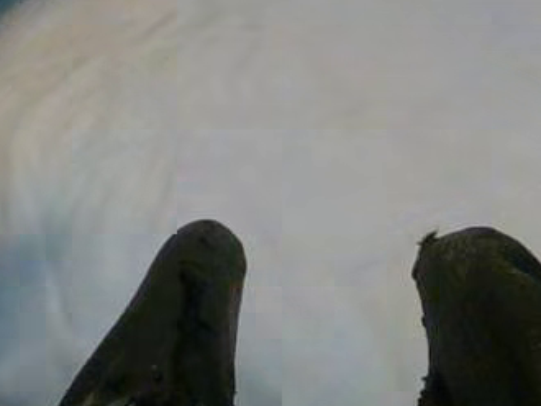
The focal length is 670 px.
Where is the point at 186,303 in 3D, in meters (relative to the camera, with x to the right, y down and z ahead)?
(-0.010, 0.012, 0.078)

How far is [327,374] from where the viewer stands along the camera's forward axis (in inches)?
11.46

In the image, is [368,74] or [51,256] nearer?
[51,256]

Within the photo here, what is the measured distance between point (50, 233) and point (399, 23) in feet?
0.90

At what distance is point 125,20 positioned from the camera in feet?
1.62

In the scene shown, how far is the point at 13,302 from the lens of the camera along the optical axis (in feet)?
1.10

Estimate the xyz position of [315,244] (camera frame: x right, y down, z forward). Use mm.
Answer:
(22, 21, 326)

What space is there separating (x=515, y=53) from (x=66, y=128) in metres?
0.29

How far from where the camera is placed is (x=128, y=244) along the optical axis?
339 mm

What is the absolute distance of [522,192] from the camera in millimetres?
336

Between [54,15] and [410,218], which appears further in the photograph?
[54,15]

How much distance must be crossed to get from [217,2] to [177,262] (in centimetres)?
44.9

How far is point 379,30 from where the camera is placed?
45.8 cm

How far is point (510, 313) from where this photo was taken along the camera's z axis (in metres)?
0.07

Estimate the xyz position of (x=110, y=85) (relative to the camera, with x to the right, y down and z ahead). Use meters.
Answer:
(-0.104, -0.076, 0.431)

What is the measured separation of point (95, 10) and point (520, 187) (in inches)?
13.52

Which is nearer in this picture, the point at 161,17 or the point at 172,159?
the point at 172,159

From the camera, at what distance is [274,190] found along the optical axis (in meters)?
0.35

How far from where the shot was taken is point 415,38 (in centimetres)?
44.7

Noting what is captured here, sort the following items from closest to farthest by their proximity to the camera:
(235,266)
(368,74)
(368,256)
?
(235,266), (368,256), (368,74)

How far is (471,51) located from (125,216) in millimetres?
247

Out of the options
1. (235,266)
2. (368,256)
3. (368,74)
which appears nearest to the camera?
(235,266)

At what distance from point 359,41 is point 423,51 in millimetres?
44
